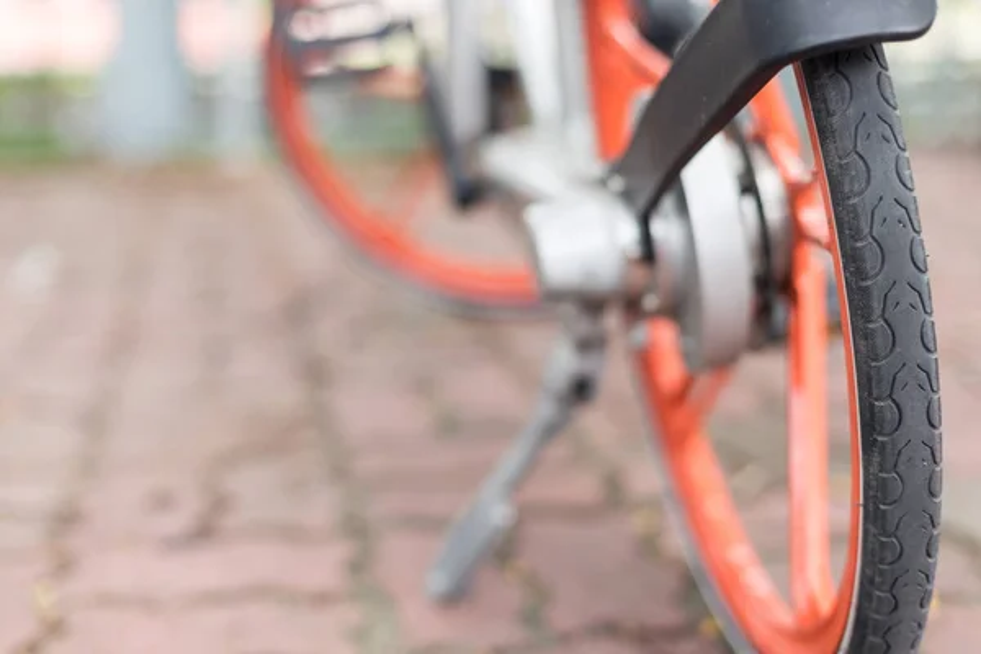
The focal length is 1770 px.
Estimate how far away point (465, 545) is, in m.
1.349
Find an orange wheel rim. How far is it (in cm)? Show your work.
Pixel: (375, 223)
Edges: (267, 102), (532, 304)
Apparent size = √((532 - 267)² + (304 - 102)²) = 333 px
Actual size ≈ 37.6 cm
Distance from the camera = focal length · actual size / apparent size = 1770 · 37.6 / 333 = 199.9 cm
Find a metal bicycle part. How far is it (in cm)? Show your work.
Pixel: (524, 452)
Edges: (438, 599), (602, 311)
Apparent size = √((602 - 438)² + (599 - 311)²) = 331 px
Actual size ≈ 25.3 cm
Distance from the camera = focal length · actual size / apparent size = 1770 · 25.3 / 331 = 135.3 cm
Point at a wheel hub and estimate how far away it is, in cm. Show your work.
Pixel: (682, 249)
Edges: (535, 252), (787, 252)
Apparent size = 787 - 535 = 252 px
Actual size ≈ 16.6 cm
Distance from the camera = focal length · actual size / apparent size = 1770 · 16.6 / 252 = 116.6 cm
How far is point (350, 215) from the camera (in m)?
2.015
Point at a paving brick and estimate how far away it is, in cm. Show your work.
Pixel: (213, 571)
Edges: (69, 581), (344, 564)
Apparent size = √((344 - 69)² + (581 - 564)²) = 276 px
Actual size ≈ 21.8 cm
Distance from the camera = focal length · actual size / apparent size = 1770 · 21.8 / 276 = 139.8 cm
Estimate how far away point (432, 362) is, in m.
1.871
